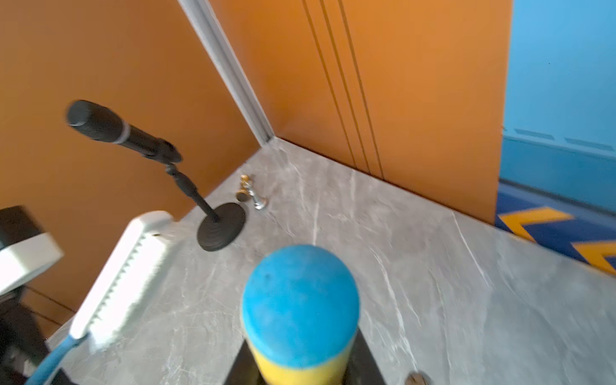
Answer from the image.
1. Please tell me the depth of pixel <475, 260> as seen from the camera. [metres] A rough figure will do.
approx. 0.40 m
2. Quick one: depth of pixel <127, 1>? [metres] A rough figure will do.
approx. 0.55 m
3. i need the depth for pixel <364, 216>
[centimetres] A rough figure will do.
approx. 51 cm
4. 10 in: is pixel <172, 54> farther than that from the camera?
yes
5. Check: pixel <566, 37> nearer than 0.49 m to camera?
yes
